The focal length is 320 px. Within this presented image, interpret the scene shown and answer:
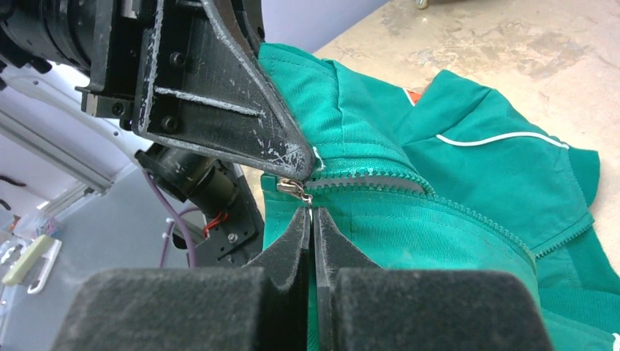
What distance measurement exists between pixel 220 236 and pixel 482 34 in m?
0.509

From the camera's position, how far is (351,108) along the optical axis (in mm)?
156

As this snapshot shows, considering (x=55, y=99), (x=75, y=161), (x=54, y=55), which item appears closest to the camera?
(x=54, y=55)

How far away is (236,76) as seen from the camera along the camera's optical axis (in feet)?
0.455

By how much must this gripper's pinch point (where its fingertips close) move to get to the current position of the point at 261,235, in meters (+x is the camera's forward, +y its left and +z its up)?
(0.294, 0.075, -0.061)

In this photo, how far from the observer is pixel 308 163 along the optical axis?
135 mm

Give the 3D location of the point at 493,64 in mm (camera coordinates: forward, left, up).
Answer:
(448, -252, 165)

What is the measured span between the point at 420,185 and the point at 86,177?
728 mm

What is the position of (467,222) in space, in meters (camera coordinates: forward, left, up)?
(0.149, -0.071, -0.020)

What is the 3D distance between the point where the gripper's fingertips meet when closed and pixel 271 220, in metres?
0.020

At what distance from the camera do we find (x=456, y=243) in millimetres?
144

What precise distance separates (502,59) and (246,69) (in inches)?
17.54

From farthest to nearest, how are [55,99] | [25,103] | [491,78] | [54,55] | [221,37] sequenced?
[25,103] > [491,78] > [55,99] > [54,55] > [221,37]

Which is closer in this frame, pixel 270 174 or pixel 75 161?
pixel 270 174

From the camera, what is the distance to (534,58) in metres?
0.426

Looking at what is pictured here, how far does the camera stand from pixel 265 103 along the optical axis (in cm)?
13.6

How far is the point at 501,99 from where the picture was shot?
1.140 feet

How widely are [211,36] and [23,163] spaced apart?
92.4cm

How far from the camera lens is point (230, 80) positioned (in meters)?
0.140

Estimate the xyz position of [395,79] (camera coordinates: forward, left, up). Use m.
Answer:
(0.517, -0.129, 0.166)

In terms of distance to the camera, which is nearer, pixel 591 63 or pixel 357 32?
pixel 591 63

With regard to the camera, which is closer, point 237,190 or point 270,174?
point 270,174

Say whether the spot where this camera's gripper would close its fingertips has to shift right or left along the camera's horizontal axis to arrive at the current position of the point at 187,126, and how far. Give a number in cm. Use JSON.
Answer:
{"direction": "left", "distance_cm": 6.0}

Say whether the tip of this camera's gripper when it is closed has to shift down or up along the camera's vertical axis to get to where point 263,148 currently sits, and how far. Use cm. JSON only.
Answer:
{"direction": "up", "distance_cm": 3.0}

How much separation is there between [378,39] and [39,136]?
0.659 m

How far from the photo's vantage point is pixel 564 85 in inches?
15.05

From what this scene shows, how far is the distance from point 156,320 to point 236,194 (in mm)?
474
